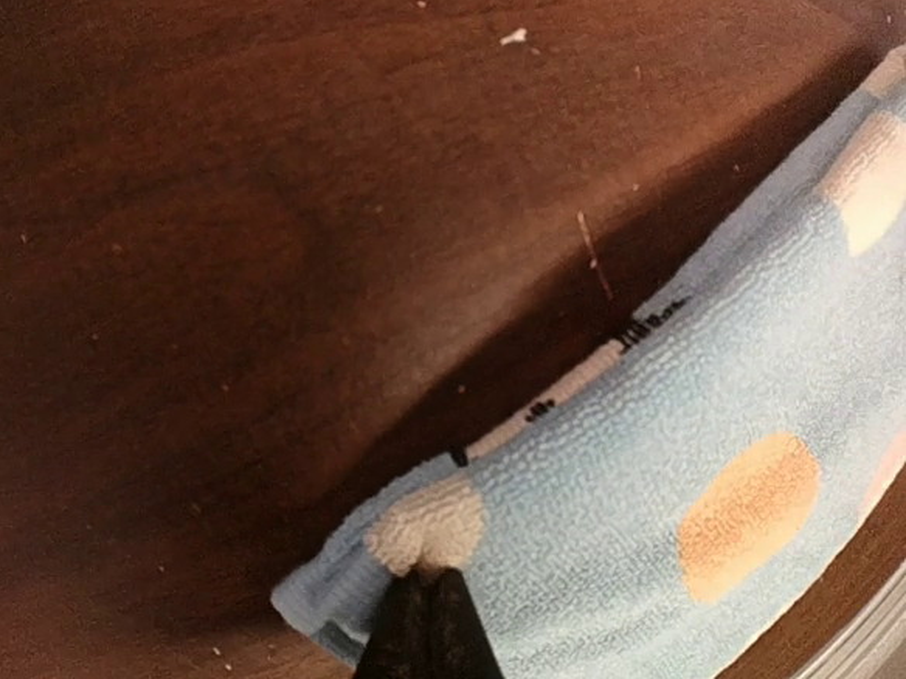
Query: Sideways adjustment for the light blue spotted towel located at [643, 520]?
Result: 1.7 inches right
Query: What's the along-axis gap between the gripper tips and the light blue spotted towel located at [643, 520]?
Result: 0.3 inches
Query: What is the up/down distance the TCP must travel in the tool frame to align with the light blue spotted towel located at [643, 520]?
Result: 0.4 inches up
